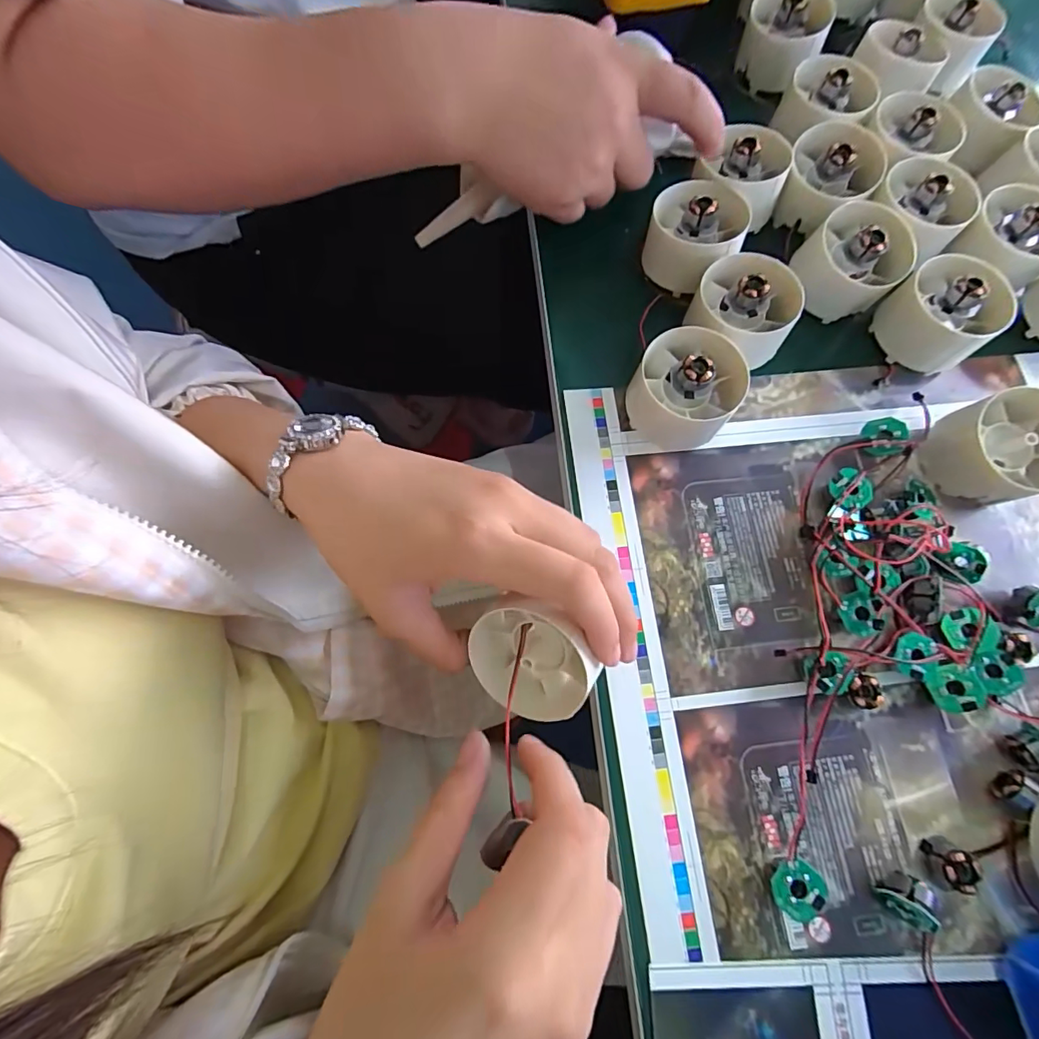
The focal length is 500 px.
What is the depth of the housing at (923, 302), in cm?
27.0
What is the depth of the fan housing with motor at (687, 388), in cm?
25.4
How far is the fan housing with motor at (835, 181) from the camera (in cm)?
29.6
